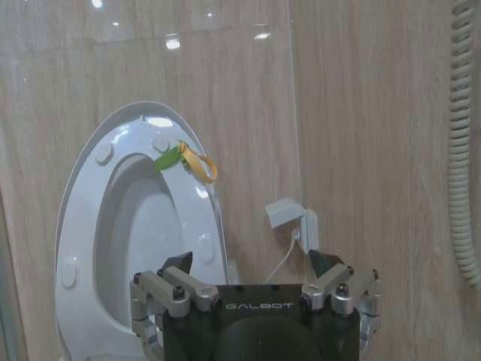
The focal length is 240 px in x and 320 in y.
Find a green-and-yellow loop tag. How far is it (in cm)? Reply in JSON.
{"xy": [181, 152], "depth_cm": 53.5}
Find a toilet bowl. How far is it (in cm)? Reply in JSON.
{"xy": [129, 217], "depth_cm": 61.5}
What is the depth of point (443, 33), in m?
0.308
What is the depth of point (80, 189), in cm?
54.5
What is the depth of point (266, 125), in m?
0.902
